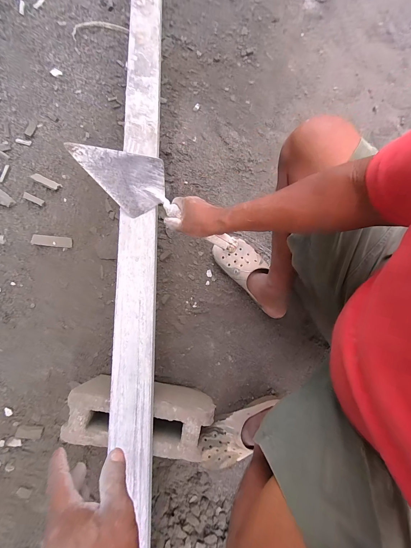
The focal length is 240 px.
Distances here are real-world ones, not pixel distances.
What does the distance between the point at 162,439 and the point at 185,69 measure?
3.814 ft

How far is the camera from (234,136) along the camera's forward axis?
840 mm

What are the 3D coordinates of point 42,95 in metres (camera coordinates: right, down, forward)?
(-0.565, -0.618, 0.842)

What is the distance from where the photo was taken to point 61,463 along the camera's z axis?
0.26 m

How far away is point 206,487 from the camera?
0.65 meters

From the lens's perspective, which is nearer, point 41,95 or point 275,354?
point 275,354

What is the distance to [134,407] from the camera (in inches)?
18.21

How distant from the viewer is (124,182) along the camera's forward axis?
488 millimetres

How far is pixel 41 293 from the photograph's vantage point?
2.326 ft

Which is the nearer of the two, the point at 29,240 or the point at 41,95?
the point at 29,240

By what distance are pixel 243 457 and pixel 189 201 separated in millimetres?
652

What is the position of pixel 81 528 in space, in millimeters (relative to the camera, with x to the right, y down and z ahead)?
(-102, 208, 199)

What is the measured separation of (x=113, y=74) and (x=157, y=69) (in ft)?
1.36

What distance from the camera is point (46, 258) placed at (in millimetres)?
720

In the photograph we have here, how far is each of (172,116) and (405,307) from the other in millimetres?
919

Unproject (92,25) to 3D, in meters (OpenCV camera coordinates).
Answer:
(-0.432, -0.948, 0.929)

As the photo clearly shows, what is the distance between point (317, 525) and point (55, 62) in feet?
4.48

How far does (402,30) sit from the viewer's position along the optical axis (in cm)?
87.6

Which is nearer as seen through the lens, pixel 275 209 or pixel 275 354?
pixel 275 209

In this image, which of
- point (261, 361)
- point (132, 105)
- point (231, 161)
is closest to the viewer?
point (132, 105)

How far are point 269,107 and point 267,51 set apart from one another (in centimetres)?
24.5

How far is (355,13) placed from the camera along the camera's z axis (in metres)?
0.89

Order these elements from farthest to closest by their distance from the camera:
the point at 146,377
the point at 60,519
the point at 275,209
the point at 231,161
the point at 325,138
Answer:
the point at 231,161 > the point at 146,377 > the point at 325,138 > the point at 275,209 > the point at 60,519
